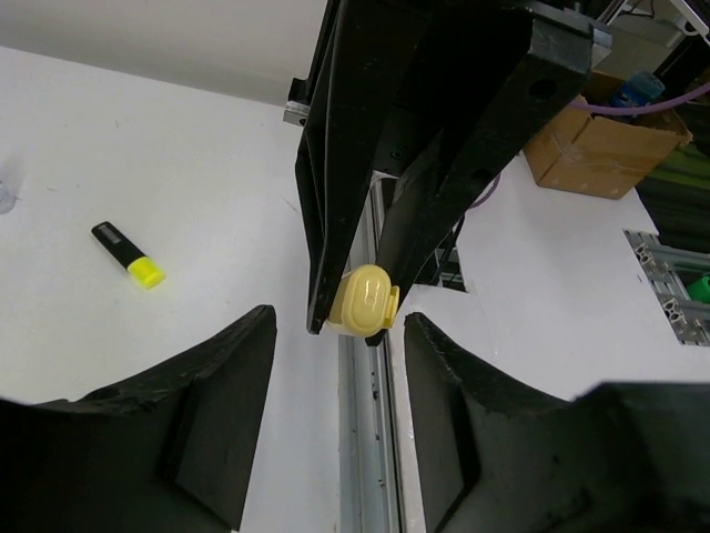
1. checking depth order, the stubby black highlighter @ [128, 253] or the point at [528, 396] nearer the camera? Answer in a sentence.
The point at [528, 396] is nearer.
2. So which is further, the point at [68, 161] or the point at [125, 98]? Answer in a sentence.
That would be the point at [125, 98].
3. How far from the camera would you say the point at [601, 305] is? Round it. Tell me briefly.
70 centimeters, roughly.
